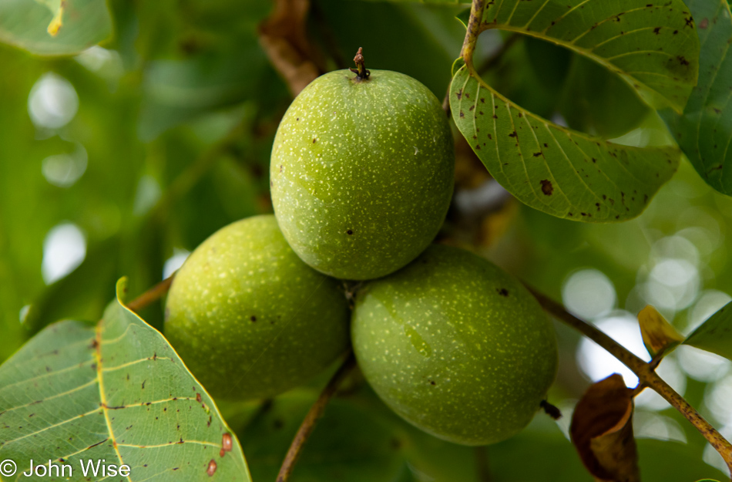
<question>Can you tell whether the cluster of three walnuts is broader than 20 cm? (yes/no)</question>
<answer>No.</answer>
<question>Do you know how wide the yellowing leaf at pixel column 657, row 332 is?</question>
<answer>0.7 cm.</answer>
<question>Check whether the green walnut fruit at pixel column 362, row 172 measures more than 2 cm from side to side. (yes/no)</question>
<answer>Yes.</answer>
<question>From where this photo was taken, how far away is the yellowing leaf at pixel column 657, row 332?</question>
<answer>18.0 cm.</answer>
